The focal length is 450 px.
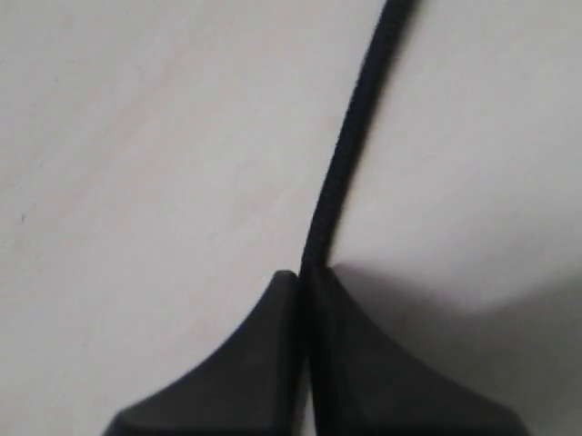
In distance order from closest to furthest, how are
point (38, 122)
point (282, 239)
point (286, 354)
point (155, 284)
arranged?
1. point (286, 354)
2. point (282, 239)
3. point (155, 284)
4. point (38, 122)

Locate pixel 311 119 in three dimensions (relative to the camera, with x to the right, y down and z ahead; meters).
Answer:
(0.006, -0.022, 0.122)

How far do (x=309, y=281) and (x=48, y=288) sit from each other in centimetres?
11.8

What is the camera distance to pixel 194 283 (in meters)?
0.140

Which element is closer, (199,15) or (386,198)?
(386,198)

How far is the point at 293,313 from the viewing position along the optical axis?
9.5 centimetres

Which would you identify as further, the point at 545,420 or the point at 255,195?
the point at 255,195

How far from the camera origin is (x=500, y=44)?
100mm

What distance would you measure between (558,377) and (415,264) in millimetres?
35

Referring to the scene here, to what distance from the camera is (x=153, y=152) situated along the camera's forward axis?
0.152m

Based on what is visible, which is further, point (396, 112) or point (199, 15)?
point (199, 15)

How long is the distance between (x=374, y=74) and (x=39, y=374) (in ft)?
0.543

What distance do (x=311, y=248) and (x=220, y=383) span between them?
0.057 m

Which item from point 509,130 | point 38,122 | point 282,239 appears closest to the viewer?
point 509,130

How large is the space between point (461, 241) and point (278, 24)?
7.8 cm

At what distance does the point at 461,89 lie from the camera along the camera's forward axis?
103mm

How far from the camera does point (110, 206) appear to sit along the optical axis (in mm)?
161

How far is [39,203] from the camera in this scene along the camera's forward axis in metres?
0.181

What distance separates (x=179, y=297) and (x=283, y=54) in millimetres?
81

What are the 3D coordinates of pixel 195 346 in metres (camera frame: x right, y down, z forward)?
(-0.029, 0.045, 0.137)

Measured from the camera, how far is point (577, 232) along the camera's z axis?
0.297 ft

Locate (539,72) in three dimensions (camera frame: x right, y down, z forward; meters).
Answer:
(0.053, -0.027, 0.096)

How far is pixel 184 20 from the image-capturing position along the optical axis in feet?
0.486
